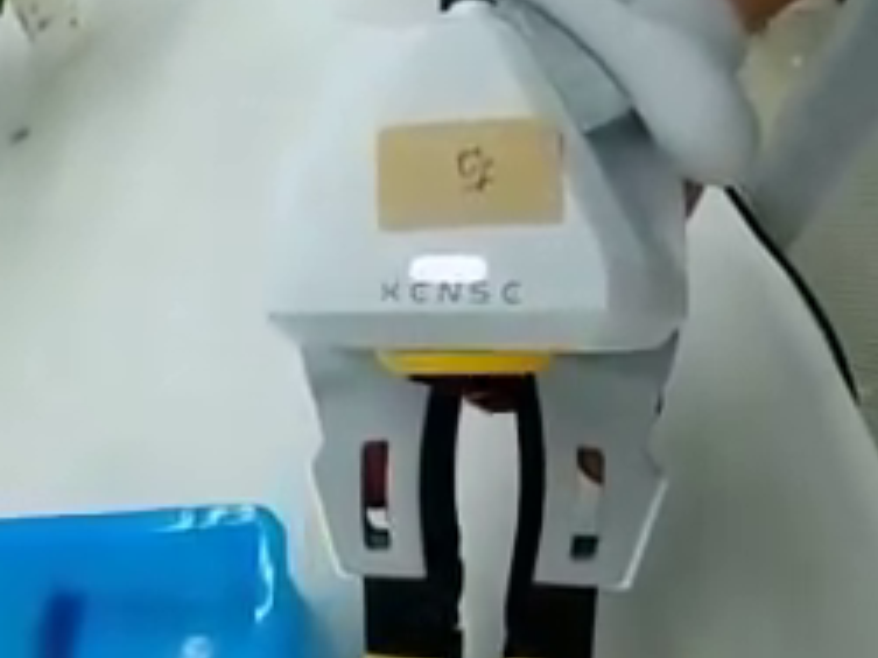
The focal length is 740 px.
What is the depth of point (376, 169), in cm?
10.1
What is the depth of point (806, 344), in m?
0.306
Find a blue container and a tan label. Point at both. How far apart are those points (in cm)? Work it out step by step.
Blue container: at (124, 645), depth ≈ 23.4 cm
Tan label: at (463, 173), depth ≈ 9.9 cm
Gap across the image ≈ 18.2 cm
Depth gap = 23.4 - 9.9 = 13.5 cm
Straight-line distance = √(gap across the image² + depth gap²) = √(18.2² + 13.5²) = 22.7 cm
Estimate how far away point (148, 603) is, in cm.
24.1
